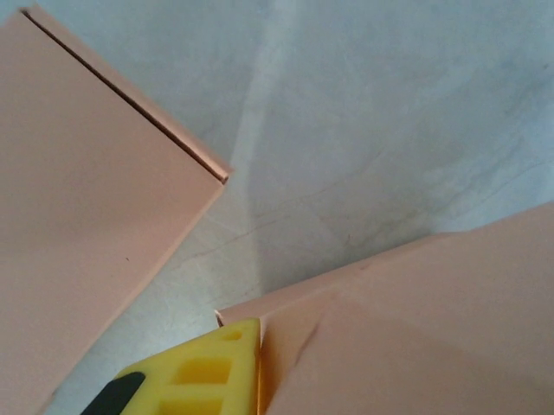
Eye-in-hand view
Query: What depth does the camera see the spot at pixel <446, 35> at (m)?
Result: The depth is 0.222 m.
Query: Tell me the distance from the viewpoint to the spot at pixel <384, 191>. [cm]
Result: Maybe 21.4 cm.
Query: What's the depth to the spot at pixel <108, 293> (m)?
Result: Depth: 0.138 m.
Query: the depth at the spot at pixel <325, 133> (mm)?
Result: Somewhere near 203 mm.
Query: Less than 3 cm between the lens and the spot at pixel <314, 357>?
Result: Nope
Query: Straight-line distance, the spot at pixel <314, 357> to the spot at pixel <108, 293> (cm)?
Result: Roughly 10.3 cm.
